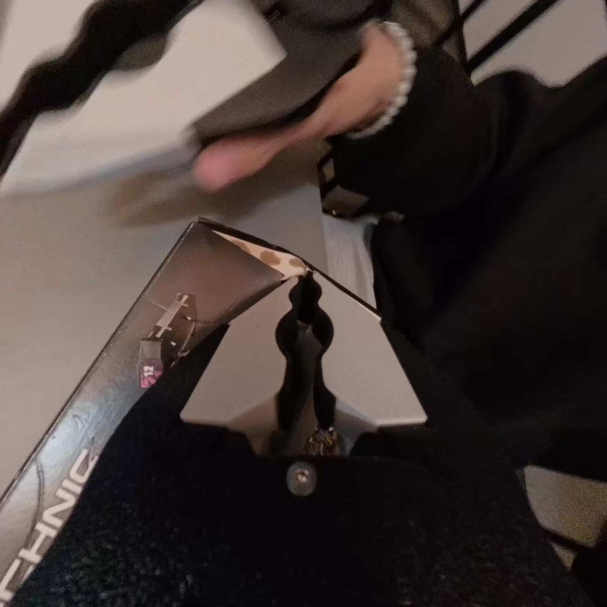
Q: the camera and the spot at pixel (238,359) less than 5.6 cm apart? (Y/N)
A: N.
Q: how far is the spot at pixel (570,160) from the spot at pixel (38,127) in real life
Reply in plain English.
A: roughly 34.9 cm
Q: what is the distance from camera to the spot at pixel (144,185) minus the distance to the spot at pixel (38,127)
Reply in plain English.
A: 10.0 cm more distance.
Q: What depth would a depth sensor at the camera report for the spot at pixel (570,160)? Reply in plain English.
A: About 22.0 cm from the camera.
